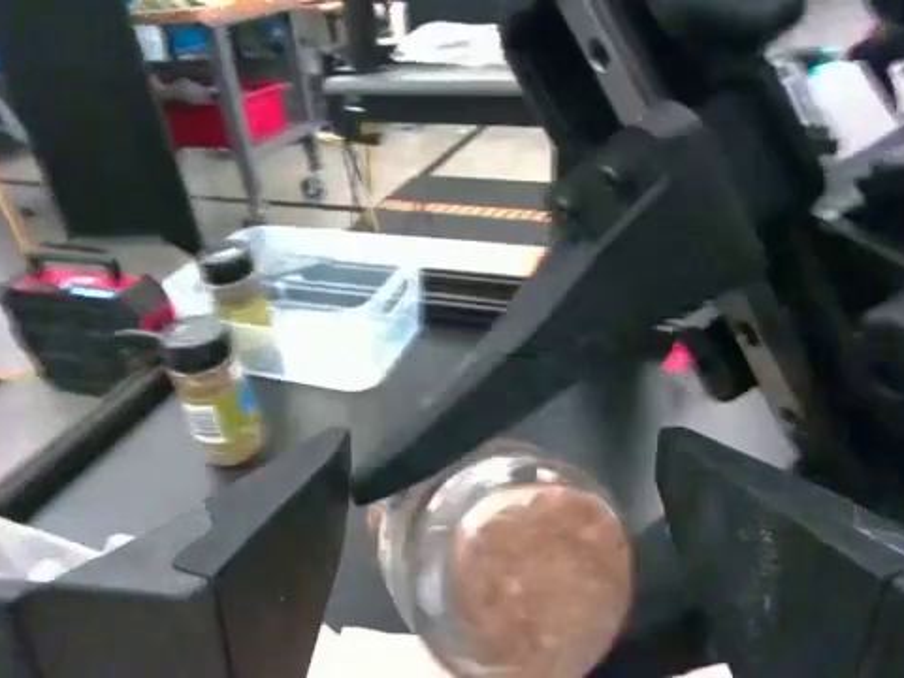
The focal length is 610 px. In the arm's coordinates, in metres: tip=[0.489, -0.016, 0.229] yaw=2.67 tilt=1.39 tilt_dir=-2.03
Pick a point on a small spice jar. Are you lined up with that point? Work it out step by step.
Small spice jar: at (206, 373)
Going straight down, the gripper lands at: (508, 450)
Error right in the picture: about -0.178 m
Error up in the picture: about 0.247 m
Picture right, in the arm's axes = (cos(yaw), sin(yaw)) = (cos(2.67), sin(2.67)) = (-0.891, 0.454)
Picture up, in the arm's axes = (-sin(yaw), cos(yaw)) = (-0.454, -0.891)
Move = error right * picture right + error up * picture up = -0.178 * (-0.891, 0.454) + 0.247 * (-0.454, -0.891) = (0.046, -0.301) m
New position = tip + move = (0.489, -0.016) + (0.046, -0.301) = (0.535, -0.317) m
Length of the move = sqrt(0.046^2 + (-0.301)^2) = 0.304 m
Lined up (within 0.02 m)? 0.304 >= 0.02, so no
